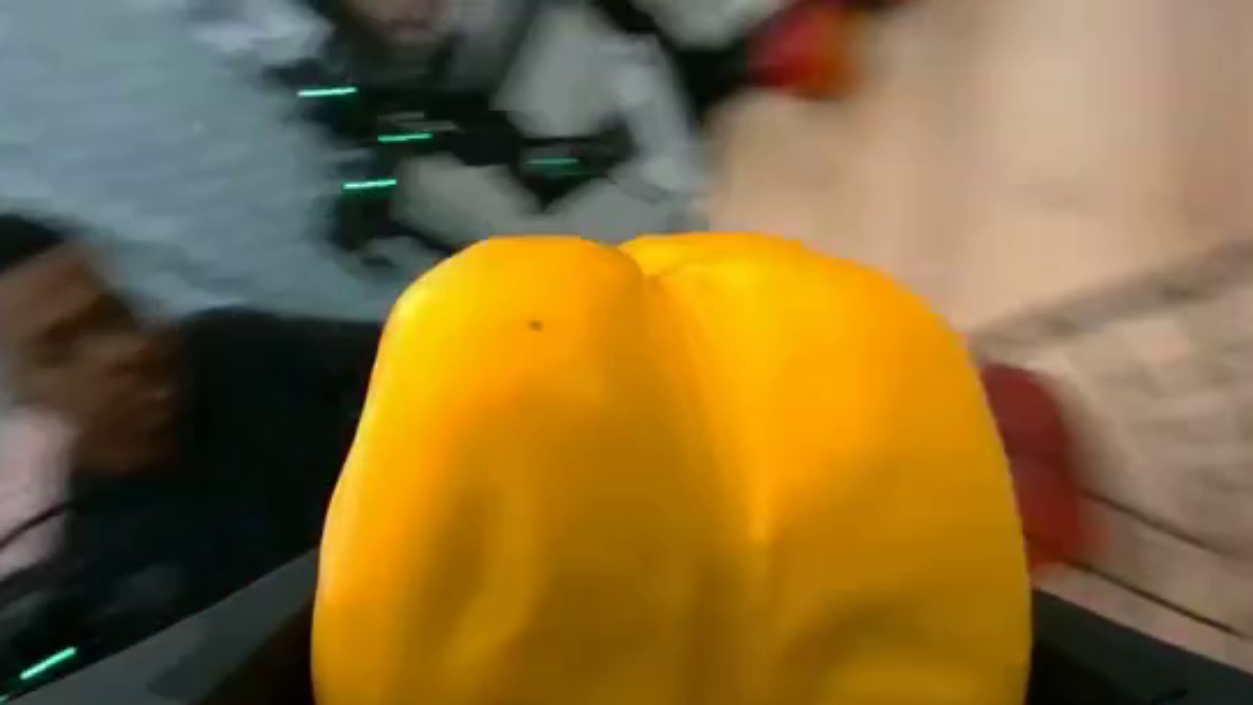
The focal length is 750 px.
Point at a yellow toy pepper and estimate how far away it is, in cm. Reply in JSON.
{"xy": [671, 590], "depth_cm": 6.3}
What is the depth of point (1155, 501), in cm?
28.0
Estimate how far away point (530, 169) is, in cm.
82.1
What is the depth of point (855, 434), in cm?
6.5
